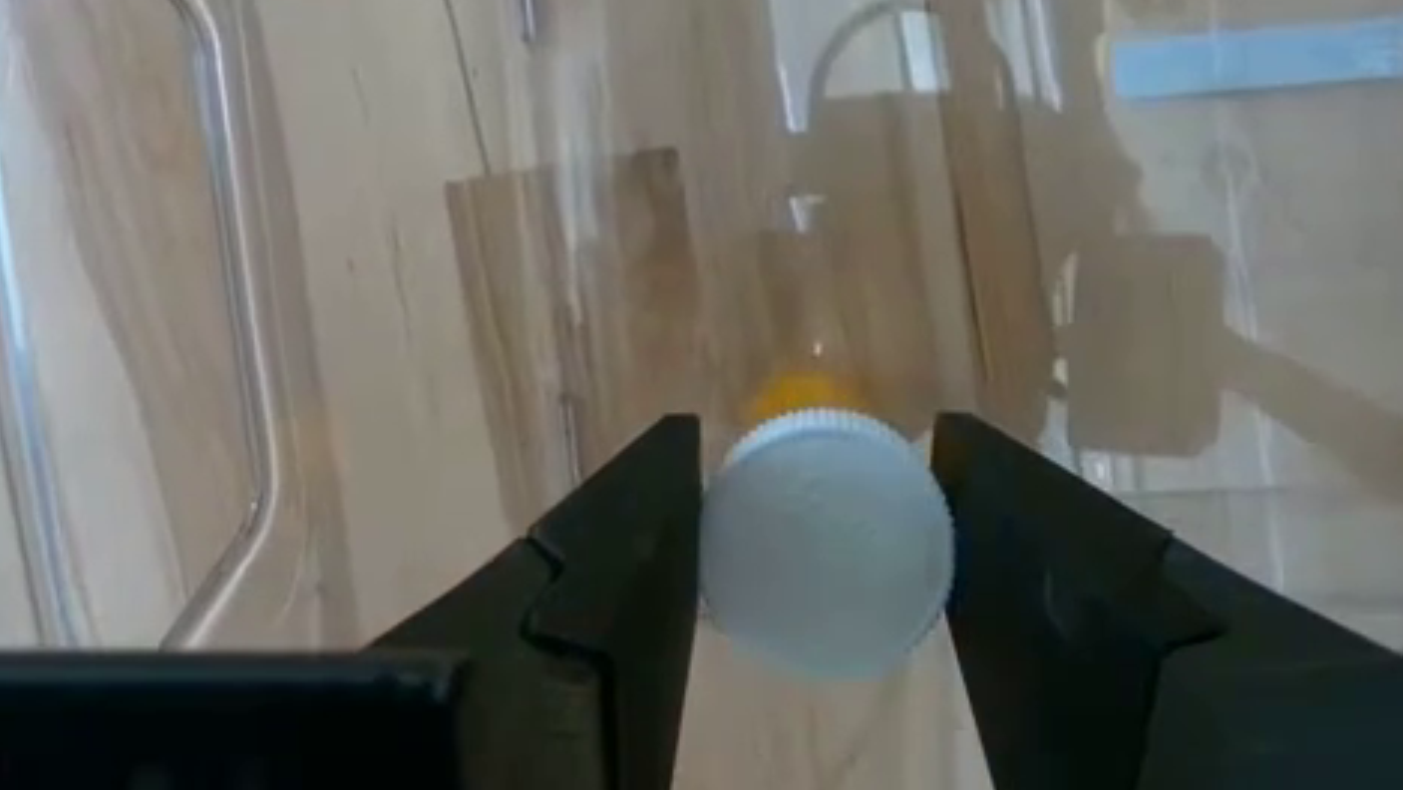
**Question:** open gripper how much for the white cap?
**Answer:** 2.4 cm.

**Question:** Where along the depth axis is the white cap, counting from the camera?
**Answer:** 9.0 cm.

